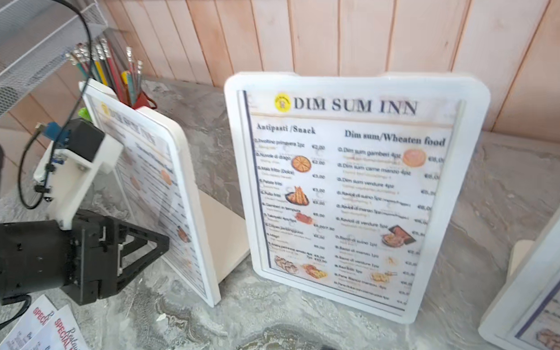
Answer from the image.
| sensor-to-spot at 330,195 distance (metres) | 0.26 |
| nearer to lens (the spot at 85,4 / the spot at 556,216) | spot at 556,216 |
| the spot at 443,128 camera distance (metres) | 0.21 |
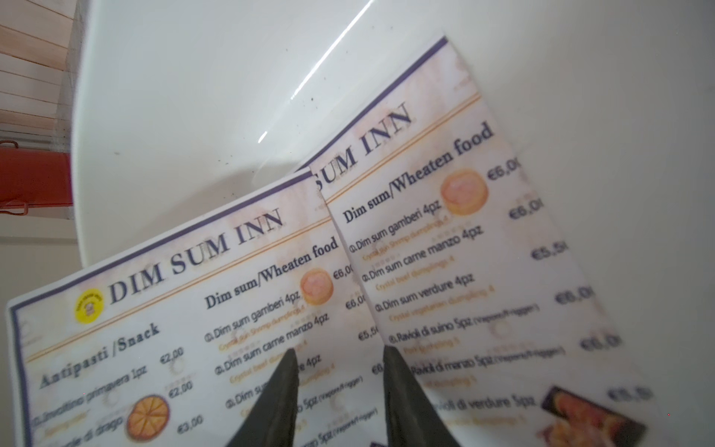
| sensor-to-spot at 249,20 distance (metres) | 0.09 |
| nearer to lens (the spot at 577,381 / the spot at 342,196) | spot at 577,381 |
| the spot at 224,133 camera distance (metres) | 0.12 |
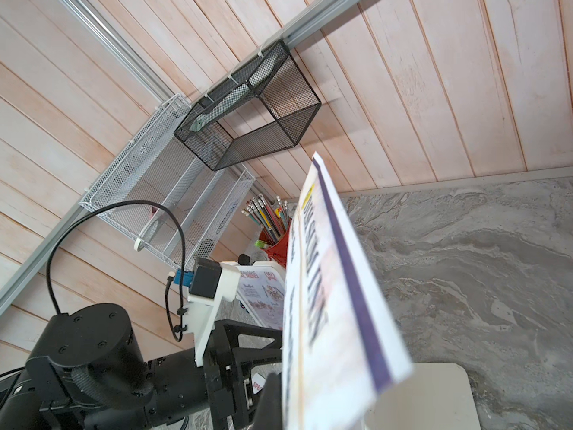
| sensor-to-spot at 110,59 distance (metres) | 0.76 |
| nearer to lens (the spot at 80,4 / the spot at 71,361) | spot at 71,361 |
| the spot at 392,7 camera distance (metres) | 0.43 |
